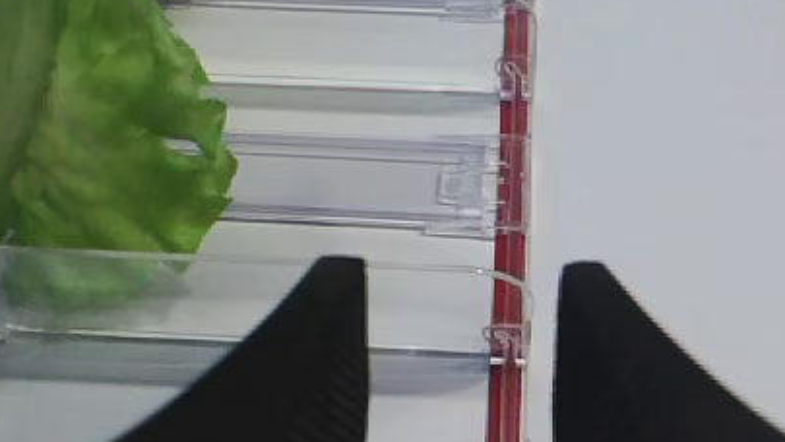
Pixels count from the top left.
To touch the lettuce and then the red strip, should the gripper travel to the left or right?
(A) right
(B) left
A
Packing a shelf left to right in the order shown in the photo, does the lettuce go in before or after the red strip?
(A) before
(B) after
A
